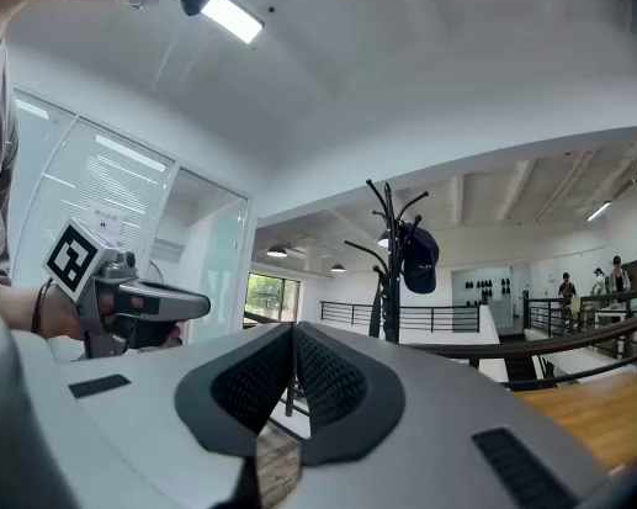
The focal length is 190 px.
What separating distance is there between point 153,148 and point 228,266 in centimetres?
145.9

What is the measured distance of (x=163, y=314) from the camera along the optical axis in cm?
16.9

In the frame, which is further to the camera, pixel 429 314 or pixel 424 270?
pixel 429 314

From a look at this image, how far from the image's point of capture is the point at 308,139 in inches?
79.84

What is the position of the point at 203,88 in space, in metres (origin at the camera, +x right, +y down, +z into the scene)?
(-1.280, -1.895, 1.399)

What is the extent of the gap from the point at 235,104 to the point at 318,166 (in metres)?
1.38

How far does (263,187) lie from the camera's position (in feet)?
7.23

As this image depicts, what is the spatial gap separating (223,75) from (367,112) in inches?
65.28

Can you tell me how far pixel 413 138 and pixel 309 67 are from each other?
4.630ft

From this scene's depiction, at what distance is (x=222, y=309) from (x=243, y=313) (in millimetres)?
240

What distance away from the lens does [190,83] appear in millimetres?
1234

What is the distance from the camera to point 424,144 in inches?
46.11

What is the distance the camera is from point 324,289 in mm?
7024

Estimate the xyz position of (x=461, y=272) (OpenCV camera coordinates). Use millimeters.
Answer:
(4857, 713, 5650)

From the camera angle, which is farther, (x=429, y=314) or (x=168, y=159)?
(x=429, y=314)

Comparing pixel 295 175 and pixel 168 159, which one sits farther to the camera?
pixel 295 175

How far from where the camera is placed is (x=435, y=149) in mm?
1113

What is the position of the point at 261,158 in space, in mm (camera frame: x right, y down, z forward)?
(-738, -1272, 2192)

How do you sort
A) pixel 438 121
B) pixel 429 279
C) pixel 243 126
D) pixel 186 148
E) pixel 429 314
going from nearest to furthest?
1. pixel 429 279
2. pixel 438 121
3. pixel 186 148
4. pixel 243 126
5. pixel 429 314

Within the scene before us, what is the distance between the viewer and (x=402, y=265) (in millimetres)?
720

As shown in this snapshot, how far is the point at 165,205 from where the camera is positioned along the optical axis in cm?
132.1

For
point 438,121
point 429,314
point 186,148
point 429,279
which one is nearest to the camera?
point 429,279

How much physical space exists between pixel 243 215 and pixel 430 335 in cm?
643.6
